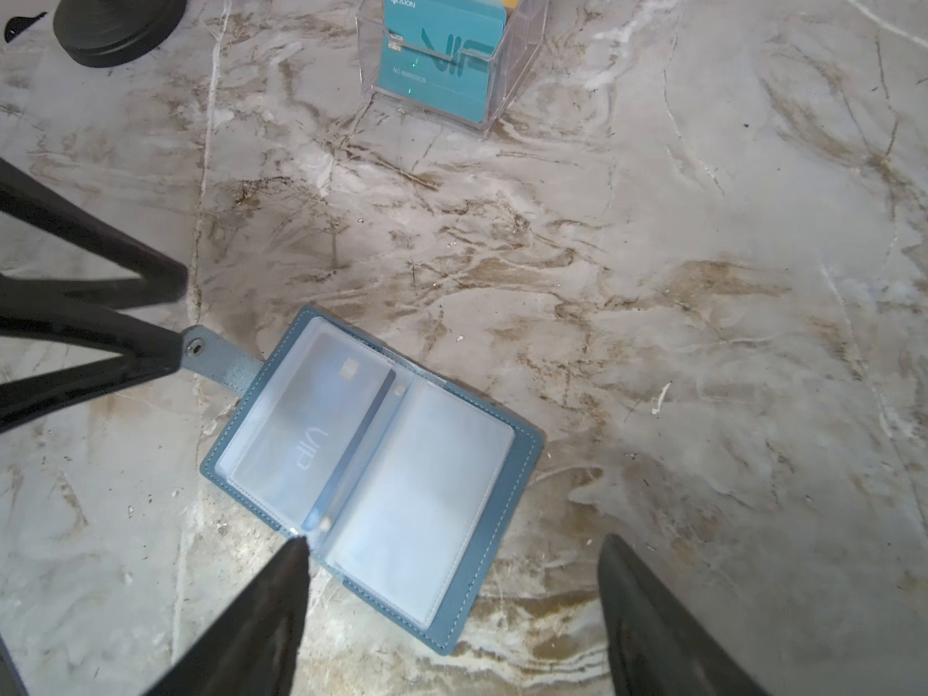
The blue credit card @ (444,24) within 67 centimetres of the fingers' ends? Yes or no?
Yes.

Say how far the tool tip is from the card holder @ (371,459). (Unit: cm)
The card holder @ (371,459) is located 12.5 centimetres from the end effector's fingertips.

